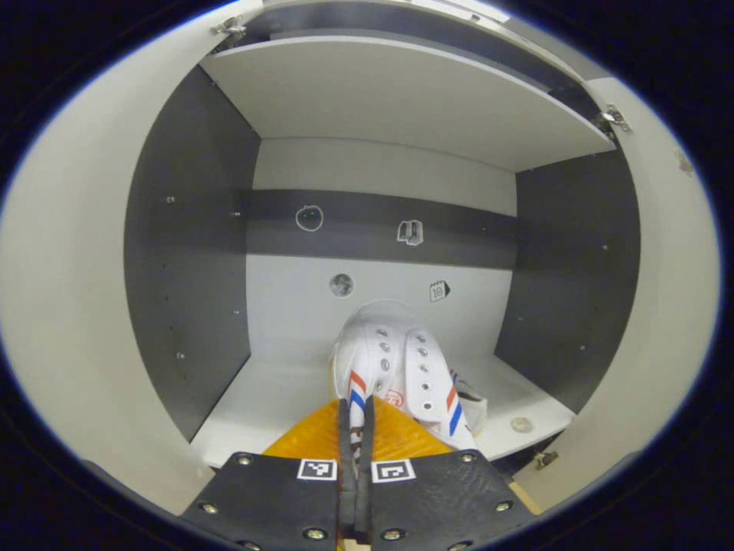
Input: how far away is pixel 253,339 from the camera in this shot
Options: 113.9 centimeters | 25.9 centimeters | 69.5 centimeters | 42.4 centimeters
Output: 25.9 centimeters
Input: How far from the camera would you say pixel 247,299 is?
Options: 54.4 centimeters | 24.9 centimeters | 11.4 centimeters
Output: 24.9 centimeters
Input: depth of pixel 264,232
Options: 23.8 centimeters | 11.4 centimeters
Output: 23.8 centimeters
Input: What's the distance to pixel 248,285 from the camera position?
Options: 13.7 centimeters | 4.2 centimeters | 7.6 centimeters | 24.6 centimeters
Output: 24.6 centimeters
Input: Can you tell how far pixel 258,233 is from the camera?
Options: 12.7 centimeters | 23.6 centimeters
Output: 23.6 centimeters
